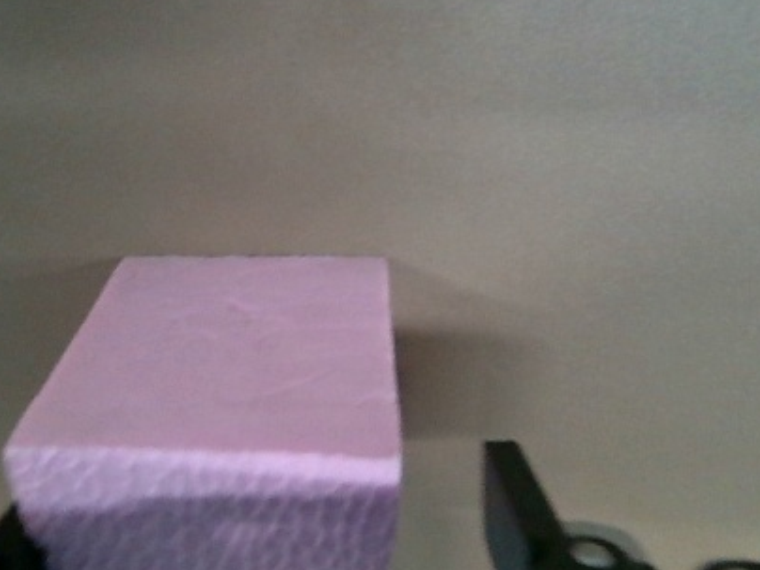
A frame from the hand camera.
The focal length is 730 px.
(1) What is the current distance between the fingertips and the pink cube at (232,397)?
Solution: Looks like 0.053 m.
